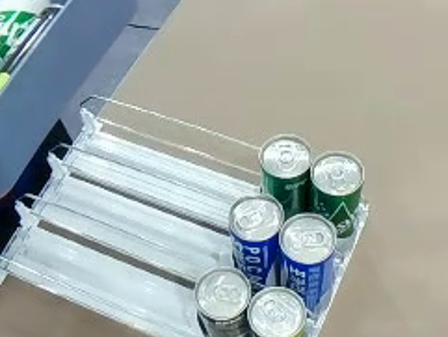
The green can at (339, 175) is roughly 4.6 centimeters across.
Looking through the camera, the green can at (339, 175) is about 63.1 centimeters away.
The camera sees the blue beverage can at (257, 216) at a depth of 61.3 centimeters.
